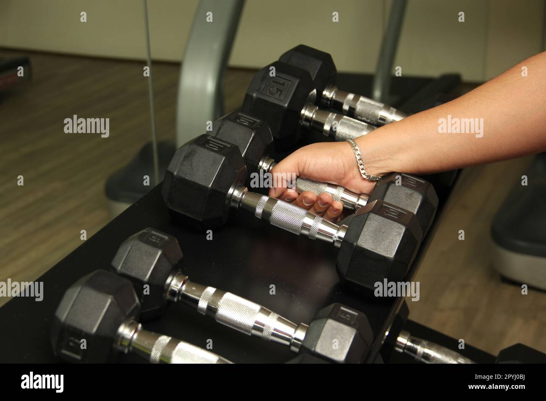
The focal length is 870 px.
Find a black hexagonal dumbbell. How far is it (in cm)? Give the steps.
Pixel: (232, 308)
Endpoints: (114, 259), (365, 352)
Apparent size = sqrt((365 - 114)^2 + (352 - 259)^2) = 268 px
True size ≈ 21.6 cm
Distance from the camera = focal length * true size / apparent size = 870 * 21.6 / 268 = 70.1 cm
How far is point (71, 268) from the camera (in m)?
0.742
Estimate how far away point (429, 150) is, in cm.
84.7
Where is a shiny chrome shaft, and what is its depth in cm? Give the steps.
Pixel: (237, 312)
Endpoints: (169, 284), (302, 339)
Apparent size = sqrt((302 - 169)^2 + (339 - 284)^2) = 144 px
True size ≈ 11.6 cm
Distance from the camera = focal length * true size / apparent size = 870 * 11.6 / 144 = 70.1 cm
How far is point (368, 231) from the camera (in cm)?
73.9
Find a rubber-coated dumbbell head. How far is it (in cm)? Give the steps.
Pixel: (203, 181)
Endpoints: (187, 223), (219, 139)
Apparent size = sqrt((219 - 187)^2 + (223 - 139)^2) = 90 px
True size ≈ 8.1 cm
Distance from the camera = focal length * true size / apparent size = 870 * 8.1 / 90 = 78.3 cm
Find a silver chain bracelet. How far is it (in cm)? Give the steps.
Pixel: (361, 163)
Endpoints: (348, 139), (371, 180)
Apparent size = sqrt((371 - 348)^2 + (180 - 139)^2) = 47 px
True size ≈ 4.8 cm
Distance from the camera = focal length * true size / apparent size = 870 * 4.8 / 47 = 88.9 cm
